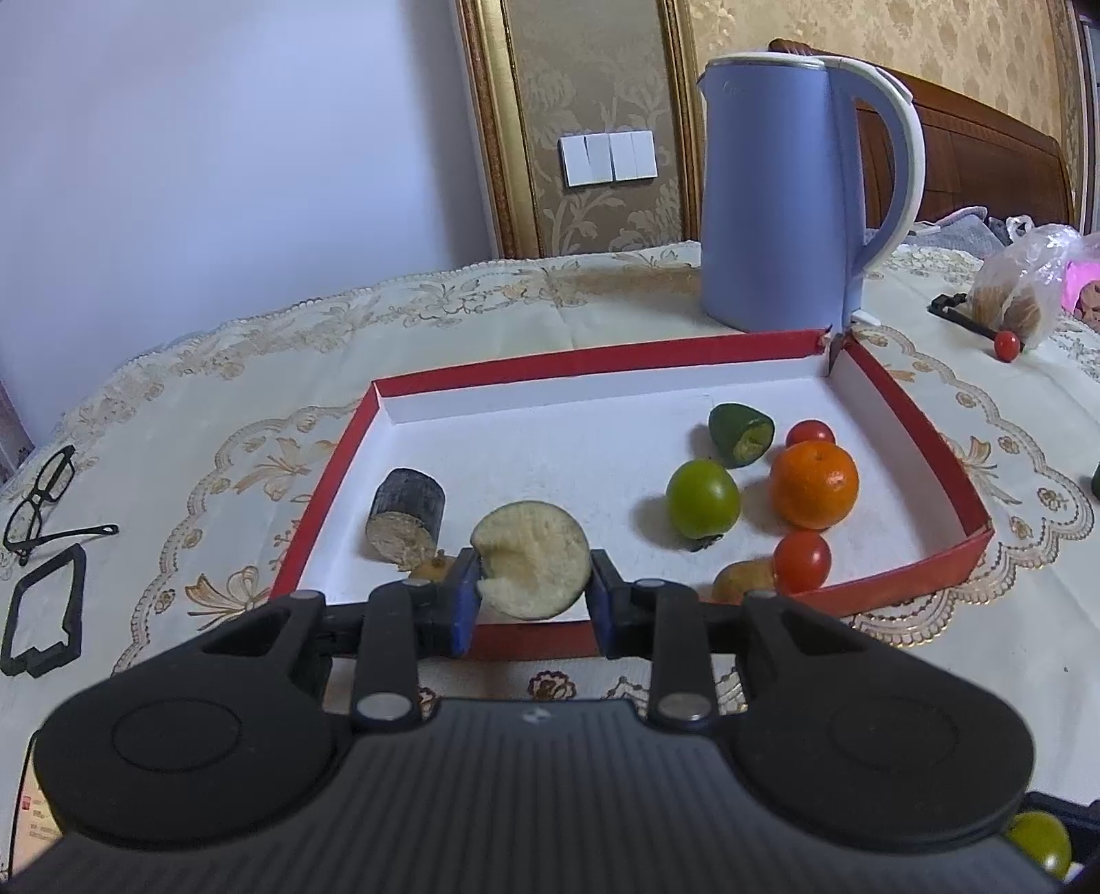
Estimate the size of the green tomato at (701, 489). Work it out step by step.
Physical size ≈ 3.6 cm
Edge pixels: (700, 459), (705, 539)
Size in the image = √((705 - 700)² + (539 - 459)²) = 80 px
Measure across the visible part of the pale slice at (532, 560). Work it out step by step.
Physical size ≈ 3.3 cm
Edge pixels: (523, 501), (541, 620)
Size in the image = √((541 - 523)² + (620 - 501)²) = 120 px
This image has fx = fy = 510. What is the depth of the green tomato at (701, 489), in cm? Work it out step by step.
Depth = focal length · physical size / size in the image = 510 · 3.6 / 80 = 22.9 cm
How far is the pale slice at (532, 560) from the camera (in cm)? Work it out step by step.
Depth = focal length · physical size / size in the image = 510 · 3.3 / 120 = 14.0 cm
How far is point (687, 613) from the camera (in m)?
0.086
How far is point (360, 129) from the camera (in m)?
0.752
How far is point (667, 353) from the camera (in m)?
0.317
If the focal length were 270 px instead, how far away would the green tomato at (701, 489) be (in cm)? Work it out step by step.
Depth = focal length · physical size / size in the image = 270 · 3.6 / 80 = 12.2 cm
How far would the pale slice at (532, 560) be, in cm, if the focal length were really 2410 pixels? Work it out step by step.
Depth = focal length · physical size / size in the image = 2410 · 3.3 / 120 = 66.3 cm
